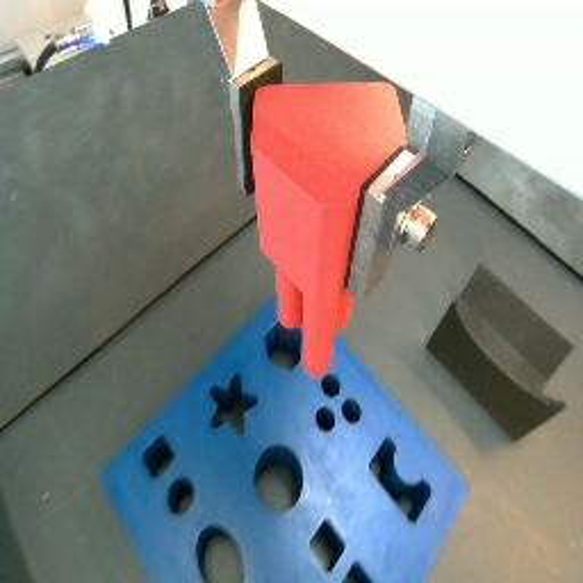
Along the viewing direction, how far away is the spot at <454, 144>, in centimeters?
9.2 cm
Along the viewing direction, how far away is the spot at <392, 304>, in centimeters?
45.3 cm
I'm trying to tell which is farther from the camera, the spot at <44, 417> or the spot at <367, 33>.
The spot at <44, 417>
